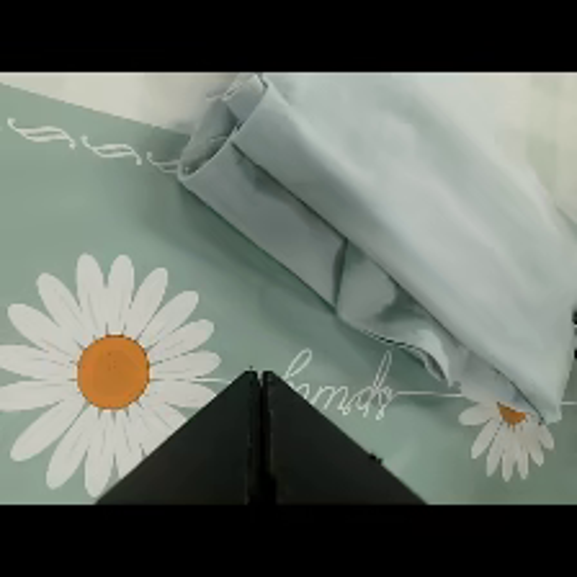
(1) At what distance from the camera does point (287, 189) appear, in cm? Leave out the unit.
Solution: 38.3
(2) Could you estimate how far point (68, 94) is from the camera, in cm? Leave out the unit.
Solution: 31.4
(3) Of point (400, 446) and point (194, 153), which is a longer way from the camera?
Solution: point (400, 446)
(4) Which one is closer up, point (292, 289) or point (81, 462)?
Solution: point (81, 462)
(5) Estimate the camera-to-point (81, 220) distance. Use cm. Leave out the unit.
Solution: 31.6
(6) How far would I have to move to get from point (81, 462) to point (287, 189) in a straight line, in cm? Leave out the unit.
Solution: 19.7
